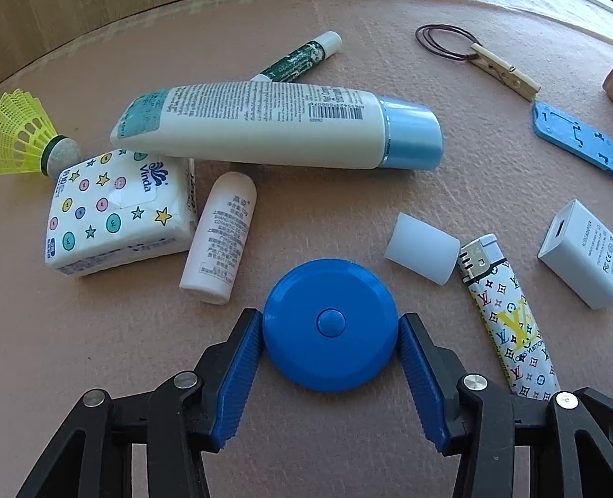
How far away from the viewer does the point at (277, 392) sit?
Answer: The camera depth at the point at (277, 392) is 12 cm.
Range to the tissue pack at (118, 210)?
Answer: The camera sees the tissue pack at (118, 210) at a depth of 12 cm.
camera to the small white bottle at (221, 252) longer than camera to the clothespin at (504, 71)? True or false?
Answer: false
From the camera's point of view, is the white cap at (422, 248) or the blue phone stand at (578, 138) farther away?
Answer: Between the white cap at (422, 248) and the blue phone stand at (578, 138), the one that lies farther from the camera is the blue phone stand.
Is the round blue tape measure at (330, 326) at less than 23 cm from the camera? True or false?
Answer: true
